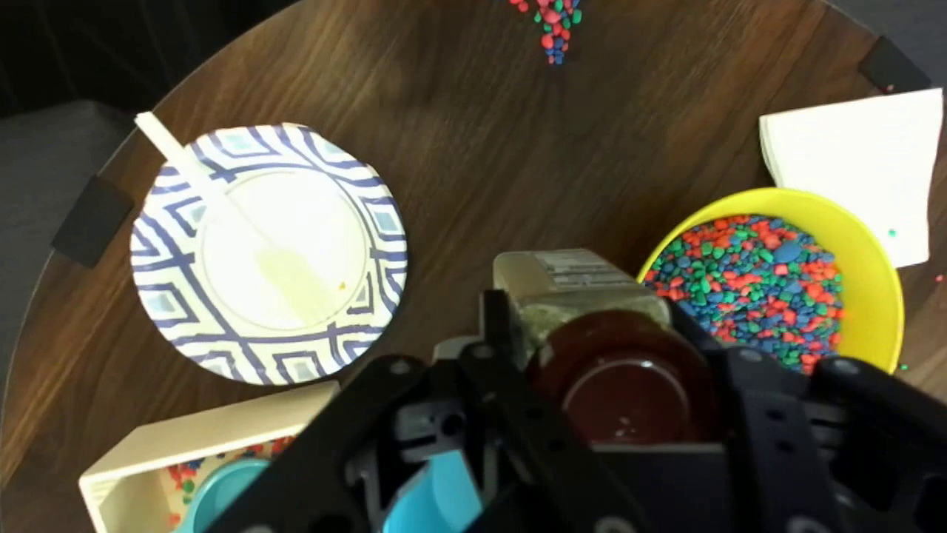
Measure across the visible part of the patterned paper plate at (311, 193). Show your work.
True size: about 14.8 cm
Opposite edges: (200, 365), (336, 146)
Size in pixels = sqrt((336 - 200)^2 + (365 - 146)^2) = 258 px
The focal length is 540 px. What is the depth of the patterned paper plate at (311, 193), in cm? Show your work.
Distance = focal length * true size / size in pixels = 540 * 14.8 / 258 = 31.0 cm
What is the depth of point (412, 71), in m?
0.337
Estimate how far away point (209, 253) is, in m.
0.333
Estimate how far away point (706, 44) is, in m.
0.353
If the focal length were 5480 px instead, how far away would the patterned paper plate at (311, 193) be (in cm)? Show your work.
Distance = focal length * true size / size in pixels = 5480 * 14.8 / 258 = 314.4 cm
